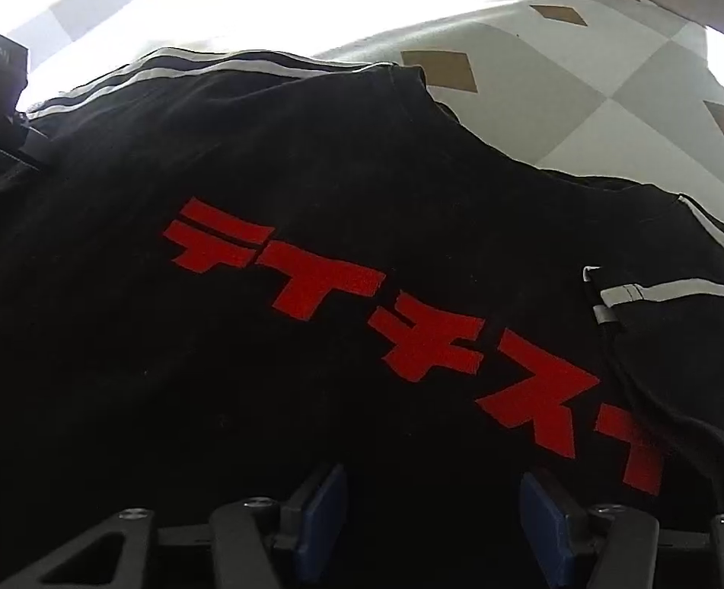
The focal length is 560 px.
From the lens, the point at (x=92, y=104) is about 30.1 cm away.
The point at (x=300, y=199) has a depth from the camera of 22.6 cm.
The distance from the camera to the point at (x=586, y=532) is 9.0 cm.
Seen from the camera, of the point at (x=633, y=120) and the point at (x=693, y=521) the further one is the point at (x=633, y=120).
